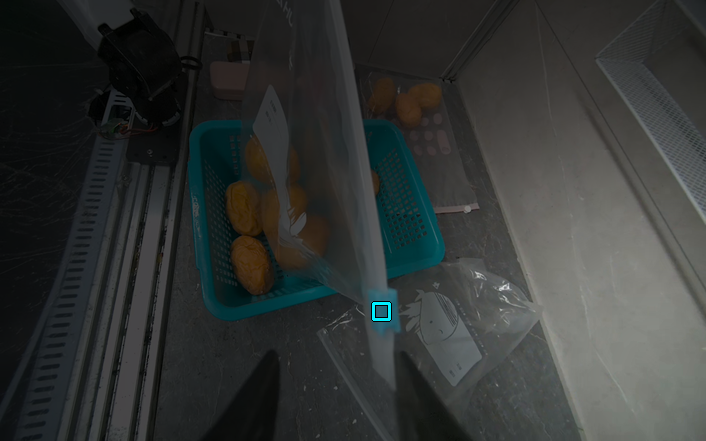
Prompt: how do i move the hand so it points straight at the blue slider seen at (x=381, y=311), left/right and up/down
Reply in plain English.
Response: Move 12 mm right and 33 mm up.

